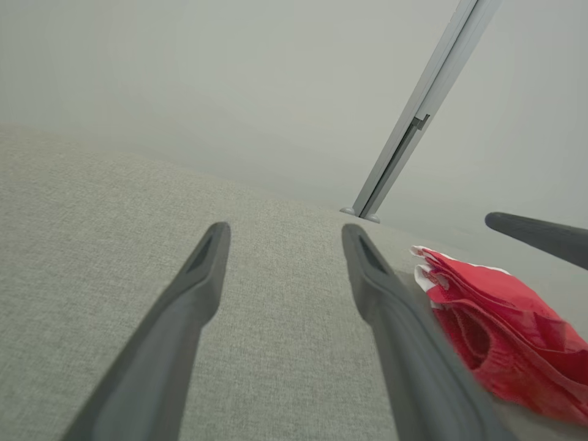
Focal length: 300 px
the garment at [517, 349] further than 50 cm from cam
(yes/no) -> No
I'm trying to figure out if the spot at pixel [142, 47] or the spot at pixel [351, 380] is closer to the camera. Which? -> spot at pixel [351, 380]
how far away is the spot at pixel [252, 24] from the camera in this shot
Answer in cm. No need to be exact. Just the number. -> 54
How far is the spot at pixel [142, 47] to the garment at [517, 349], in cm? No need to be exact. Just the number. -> 72
